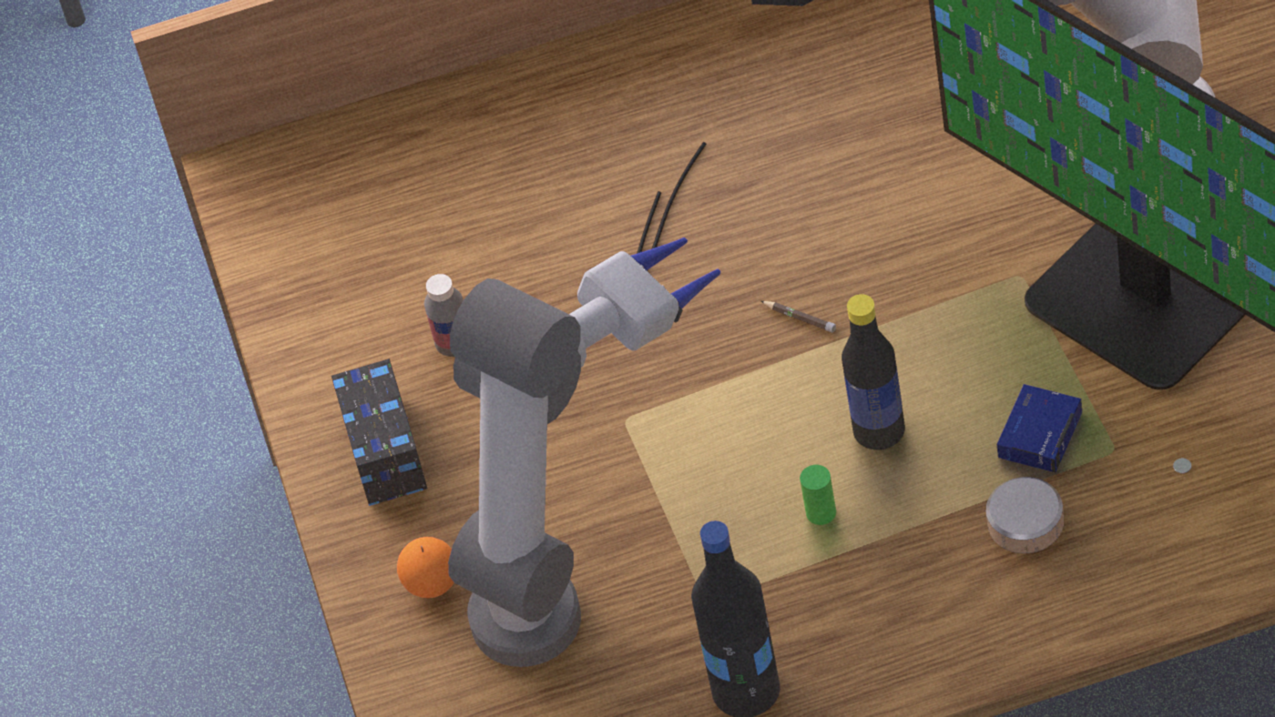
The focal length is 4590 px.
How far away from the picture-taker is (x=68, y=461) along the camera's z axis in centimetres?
617.7

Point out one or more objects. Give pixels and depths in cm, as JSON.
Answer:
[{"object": "coin", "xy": [1182, 466], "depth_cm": 514.2}, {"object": "can", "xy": [1025, 515], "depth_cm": 508.9}]

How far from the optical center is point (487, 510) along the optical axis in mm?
4958

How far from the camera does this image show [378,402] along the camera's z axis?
524.7 centimetres

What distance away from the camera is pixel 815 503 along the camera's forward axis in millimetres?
5127

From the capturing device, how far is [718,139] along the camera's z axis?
217.40 inches

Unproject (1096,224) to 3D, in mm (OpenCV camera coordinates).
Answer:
(522, -153, 5220)

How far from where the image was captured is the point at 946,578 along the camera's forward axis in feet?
16.715

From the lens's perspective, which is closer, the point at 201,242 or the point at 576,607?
the point at 576,607

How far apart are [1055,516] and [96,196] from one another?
188.3 centimetres

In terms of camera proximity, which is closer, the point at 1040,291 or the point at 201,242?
the point at 1040,291

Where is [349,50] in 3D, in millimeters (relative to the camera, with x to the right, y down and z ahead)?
(-349, -374, 5562)

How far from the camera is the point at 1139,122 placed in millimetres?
4996

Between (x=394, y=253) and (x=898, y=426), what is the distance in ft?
2.235

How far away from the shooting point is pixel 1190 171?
16.368 feet

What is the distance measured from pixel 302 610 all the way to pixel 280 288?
0.655 meters

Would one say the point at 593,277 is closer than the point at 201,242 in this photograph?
Yes

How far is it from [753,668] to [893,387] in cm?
39.3
